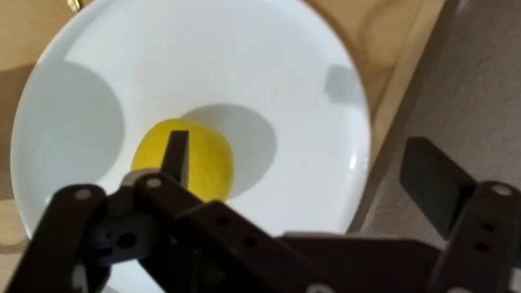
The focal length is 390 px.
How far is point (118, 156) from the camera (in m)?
0.29
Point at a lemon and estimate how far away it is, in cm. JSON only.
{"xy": [211, 164], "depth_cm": 24.3}
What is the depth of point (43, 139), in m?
0.27
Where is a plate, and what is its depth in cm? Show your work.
Location: (206, 35)
Edges: (18, 104), (365, 99)
Size in the image = sqrt((365 - 18)^2 + (104 - 99)^2) = 347 px
Real size: about 25.6 cm
Depth = focal length * real size / size in the image = 390 * 25.6 / 347 = 28.8 cm
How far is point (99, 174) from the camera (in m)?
0.29
